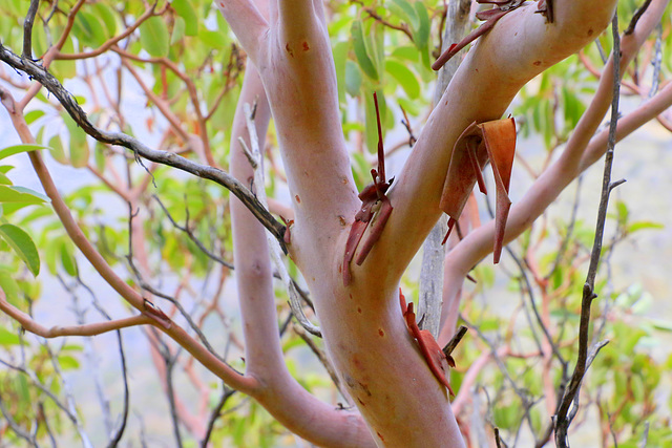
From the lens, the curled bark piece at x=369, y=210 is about 0.68 meters away.
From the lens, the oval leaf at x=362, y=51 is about 1.02 meters away.
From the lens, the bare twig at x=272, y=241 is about 0.85 meters away.
